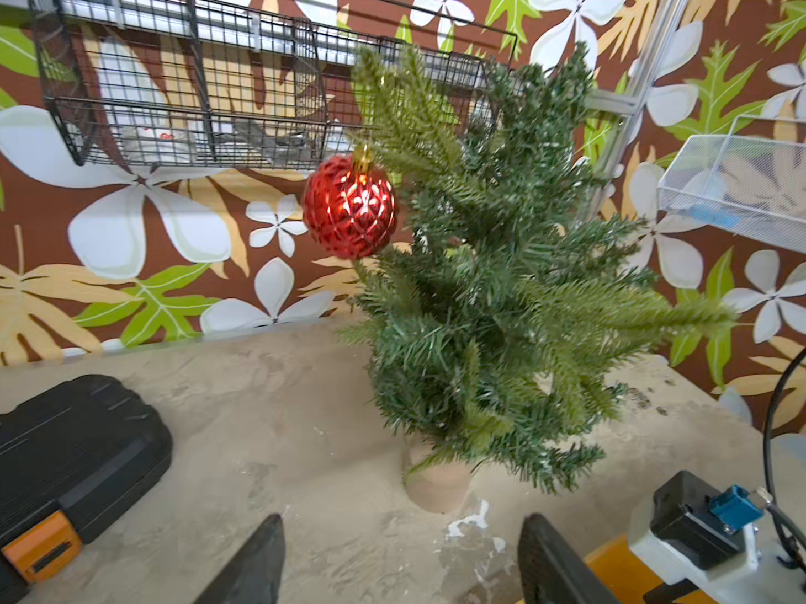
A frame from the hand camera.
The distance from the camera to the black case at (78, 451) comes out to 33.7 centimeters.
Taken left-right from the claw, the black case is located 29.7 centimeters left.
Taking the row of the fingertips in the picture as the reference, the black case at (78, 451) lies above it.
